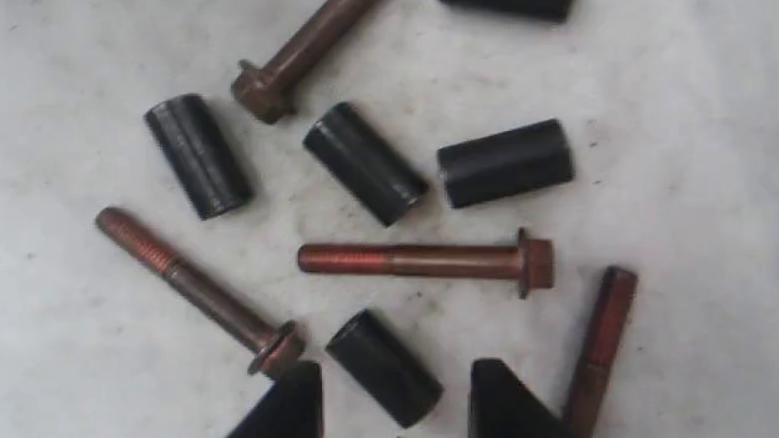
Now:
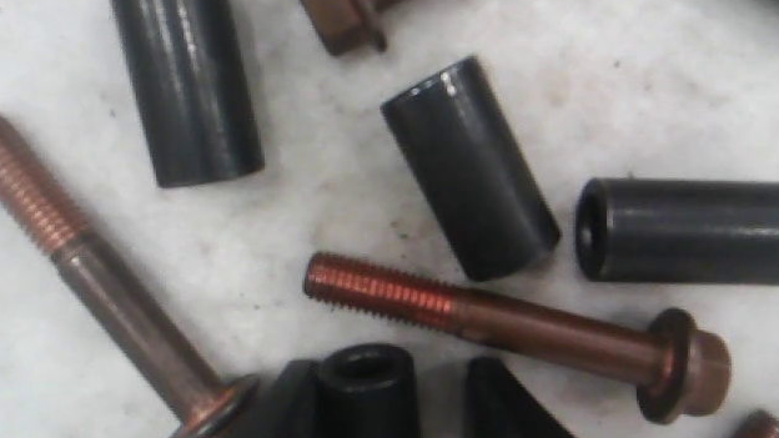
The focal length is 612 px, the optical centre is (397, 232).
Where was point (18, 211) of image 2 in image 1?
[138, 254]
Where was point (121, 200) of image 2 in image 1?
[189, 236]
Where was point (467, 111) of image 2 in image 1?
[345, 135]
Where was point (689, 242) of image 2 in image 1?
[493, 172]
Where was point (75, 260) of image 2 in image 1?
[175, 273]
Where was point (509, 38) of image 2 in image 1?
[369, 84]
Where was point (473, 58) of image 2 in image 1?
[344, 103]
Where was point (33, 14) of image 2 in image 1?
[118, 149]
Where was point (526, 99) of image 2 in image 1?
[391, 115]
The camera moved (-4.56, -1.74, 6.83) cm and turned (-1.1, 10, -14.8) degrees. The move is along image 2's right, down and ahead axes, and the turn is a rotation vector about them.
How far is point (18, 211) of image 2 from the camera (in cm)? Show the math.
In image 1: (138, 254)
Lens distortion: small
With the camera's turn undone = (138, 254) rotated by (1.1, -10, 14.8) degrees = (6, 156)
Parallax in y = 156 - 211 = -55 px
Pixels from centre = 156 - 232 = -76 px
Depth = (focal length * move down - pixels from centre * move ahead) / parallax = (612 * (-1.74) - (-76) * 6.83) / (-55) = (-1064.88 - (-519.08)) / (-55) = -545.8 / (-55) = 9.9 cm
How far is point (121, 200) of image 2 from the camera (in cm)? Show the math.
In image 1: (189, 236)
Lens distortion: small
With the camera's turn undone = (189, 236) rotated by (1.1, -10, 14.8) degrees = (70, 152)
Parallax in x = 70 - 121 = -51 px
Pixels from centre = 70 - 397 = -327 px
Depth = (focal length * move right - pixels from centre * move ahead) / parallax = (612 * (-4.56) - (-327) * 6.83) / (-51) = (-2790.72 - (-2233.41)) / (-51) = -557.31 / (-51) = 10.9 cm
